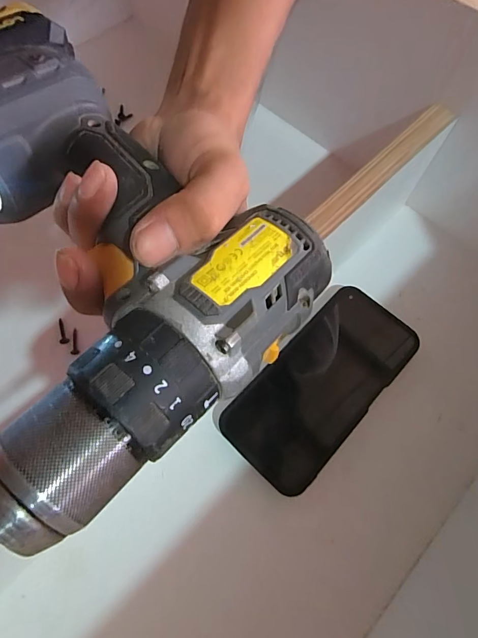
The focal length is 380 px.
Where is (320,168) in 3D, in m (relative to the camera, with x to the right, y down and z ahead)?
(0.089, -0.164, 0.410)

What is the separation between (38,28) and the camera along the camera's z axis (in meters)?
0.19

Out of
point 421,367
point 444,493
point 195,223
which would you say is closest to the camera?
point 195,223

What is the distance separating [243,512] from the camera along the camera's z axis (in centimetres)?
27.2

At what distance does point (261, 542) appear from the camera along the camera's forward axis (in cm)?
26.7

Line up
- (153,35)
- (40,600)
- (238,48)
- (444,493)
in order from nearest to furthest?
(238,48) → (40,600) → (444,493) → (153,35)

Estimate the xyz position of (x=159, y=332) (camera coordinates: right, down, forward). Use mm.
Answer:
(-28, 5, 133)

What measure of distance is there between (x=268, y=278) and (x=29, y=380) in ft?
0.81

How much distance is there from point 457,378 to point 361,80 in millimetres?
367

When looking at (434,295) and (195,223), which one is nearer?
(195,223)

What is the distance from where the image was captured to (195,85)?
0.21 m

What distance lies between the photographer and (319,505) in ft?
0.90

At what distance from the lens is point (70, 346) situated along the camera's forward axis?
316mm

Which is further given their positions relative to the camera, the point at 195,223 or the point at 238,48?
the point at 238,48

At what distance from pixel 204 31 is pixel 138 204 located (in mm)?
123

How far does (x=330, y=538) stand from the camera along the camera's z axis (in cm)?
26.8

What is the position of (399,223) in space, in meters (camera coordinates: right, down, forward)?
(0.159, -0.095, 0.375)

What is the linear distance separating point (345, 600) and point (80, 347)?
270mm

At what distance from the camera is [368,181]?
263 mm

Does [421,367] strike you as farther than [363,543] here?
Yes

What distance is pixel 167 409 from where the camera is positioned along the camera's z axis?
0.13 meters

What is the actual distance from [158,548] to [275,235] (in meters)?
0.23

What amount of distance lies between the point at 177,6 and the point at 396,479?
75.5 cm
